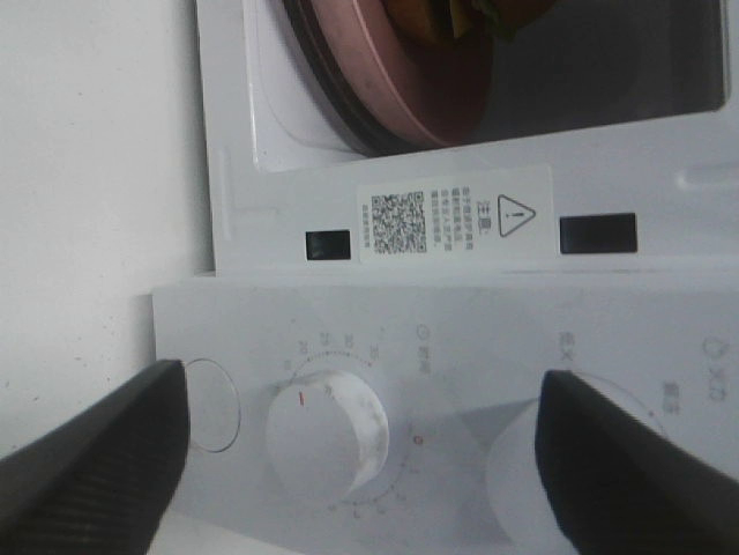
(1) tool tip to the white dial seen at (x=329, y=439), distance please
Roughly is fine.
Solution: 6 cm
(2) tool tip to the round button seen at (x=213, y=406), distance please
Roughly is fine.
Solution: 12 cm
